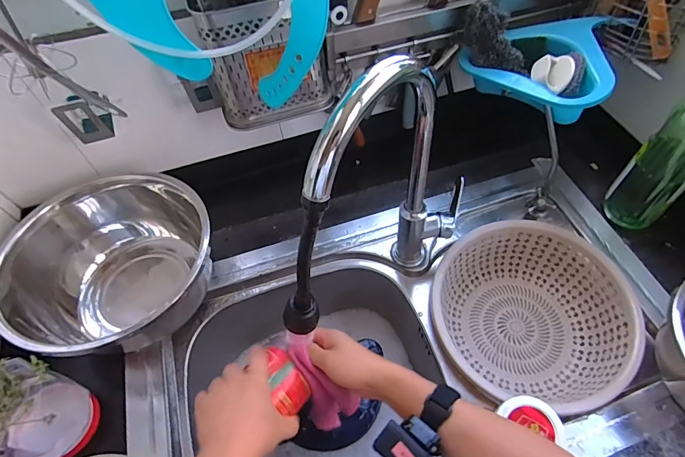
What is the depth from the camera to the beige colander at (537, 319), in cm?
64.4
